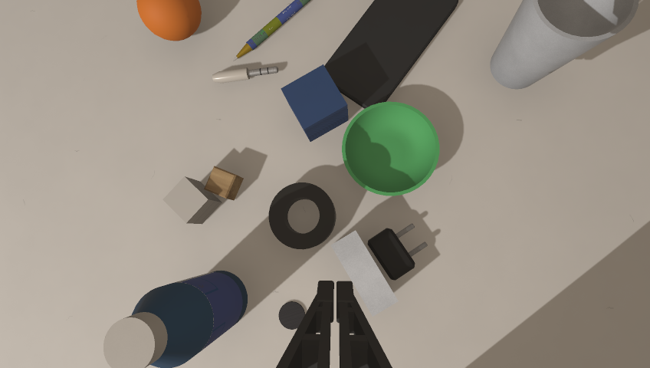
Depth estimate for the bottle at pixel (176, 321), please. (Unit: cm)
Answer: The depth is 21.3 cm.
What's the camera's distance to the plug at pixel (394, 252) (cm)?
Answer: Looks like 29.1 cm.
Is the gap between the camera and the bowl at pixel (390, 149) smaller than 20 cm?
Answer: No.
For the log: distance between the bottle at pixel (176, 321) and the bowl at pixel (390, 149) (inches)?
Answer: My estimate is 8.7 in.
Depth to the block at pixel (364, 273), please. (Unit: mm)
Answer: It's roughly 277 mm from the lens.
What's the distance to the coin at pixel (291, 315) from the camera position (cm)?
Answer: It's 31.0 cm away.
